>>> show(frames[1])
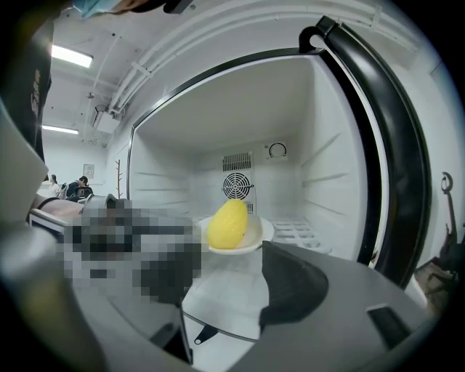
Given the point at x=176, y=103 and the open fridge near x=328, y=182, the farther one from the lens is the point at x=176, y=103.
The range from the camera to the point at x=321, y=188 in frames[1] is 5 in.
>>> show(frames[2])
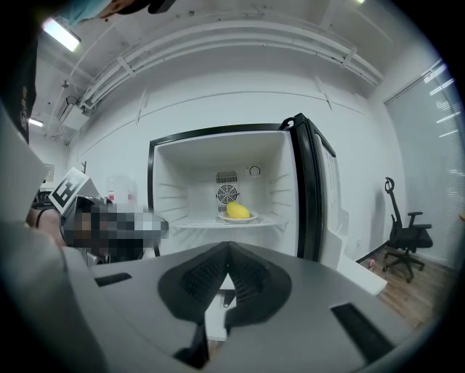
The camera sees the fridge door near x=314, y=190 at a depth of 8 in.
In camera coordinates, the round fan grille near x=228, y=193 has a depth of 17 in.
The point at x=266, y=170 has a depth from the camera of 17 in.
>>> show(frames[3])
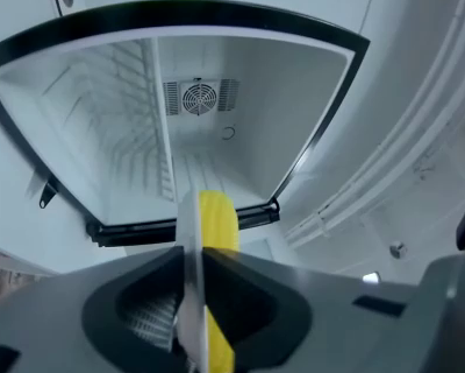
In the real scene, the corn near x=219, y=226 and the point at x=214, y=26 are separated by 7 in, point to point.
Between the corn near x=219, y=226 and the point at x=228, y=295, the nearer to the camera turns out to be the point at x=228, y=295.
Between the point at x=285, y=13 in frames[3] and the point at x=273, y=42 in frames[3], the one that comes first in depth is the point at x=285, y=13 in frames[3].
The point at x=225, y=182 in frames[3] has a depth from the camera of 18 in.
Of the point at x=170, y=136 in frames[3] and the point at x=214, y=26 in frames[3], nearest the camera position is the point at x=214, y=26 in frames[3].
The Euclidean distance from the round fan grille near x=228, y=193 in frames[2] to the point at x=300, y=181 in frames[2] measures 11 in.
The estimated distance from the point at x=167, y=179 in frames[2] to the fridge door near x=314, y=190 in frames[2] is 15 in.
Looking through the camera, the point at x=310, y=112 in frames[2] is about 34 in away.
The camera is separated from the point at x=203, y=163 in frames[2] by 17 in.
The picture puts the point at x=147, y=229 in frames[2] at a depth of 5 in.
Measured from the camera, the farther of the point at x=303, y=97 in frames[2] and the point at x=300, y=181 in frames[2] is the point at x=303, y=97 in frames[2].
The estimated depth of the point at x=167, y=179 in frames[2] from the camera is 12 in.
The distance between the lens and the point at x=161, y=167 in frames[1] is 11 in.
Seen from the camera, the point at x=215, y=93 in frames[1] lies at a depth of 5 in.
